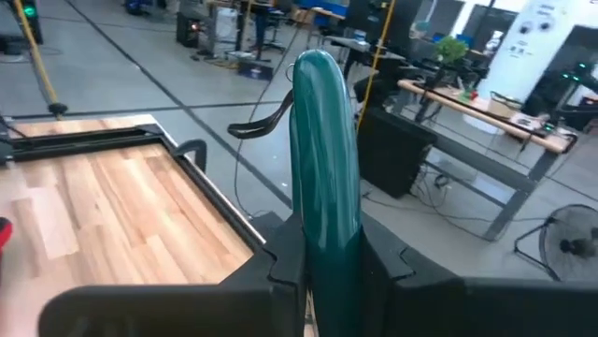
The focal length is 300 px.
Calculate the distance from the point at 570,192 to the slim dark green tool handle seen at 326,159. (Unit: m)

A straight line from the point at 570,192 to the slim dark green tool handle seen at 326,159 would be 4.60 m long.

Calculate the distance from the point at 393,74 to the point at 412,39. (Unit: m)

A straight line from the point at 393,74 to the point at 412,39 would be 0.36 m long.

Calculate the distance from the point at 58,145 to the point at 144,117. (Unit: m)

A straight line from the point at 58,145 to the point at 144,117 would be 0.27 m long.

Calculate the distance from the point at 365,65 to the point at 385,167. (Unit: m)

A straight line from the point at 365,65 to the point at 385,167 would be 0.94 m long.

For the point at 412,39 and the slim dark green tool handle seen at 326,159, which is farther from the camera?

Between the point at 412,39 and the slim dark green tool handle seen at 326,159, the object deeper in the scene is the point at 412,39.

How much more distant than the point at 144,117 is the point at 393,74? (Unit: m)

Along the optical axis, the point at 393,74 is offset behind the point at 144,117 by 1.76 m.

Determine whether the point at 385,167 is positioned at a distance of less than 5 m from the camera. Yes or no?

yes

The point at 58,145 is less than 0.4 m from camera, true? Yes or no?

no

